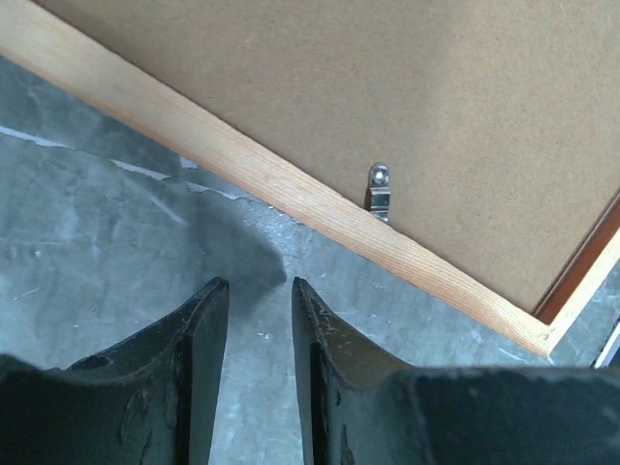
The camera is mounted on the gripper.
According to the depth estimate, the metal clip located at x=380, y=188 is fifteen centimetres from the camera.
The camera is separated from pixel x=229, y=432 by seventeen centimetres.
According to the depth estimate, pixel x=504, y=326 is nineteen centimetres from the camera.
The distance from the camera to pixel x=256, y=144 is twelve centimetres.
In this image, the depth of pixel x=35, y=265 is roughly twelve centimetres.
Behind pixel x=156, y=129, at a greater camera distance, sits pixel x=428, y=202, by five centimetres.
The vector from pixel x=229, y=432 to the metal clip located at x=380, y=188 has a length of twelve centimetres.
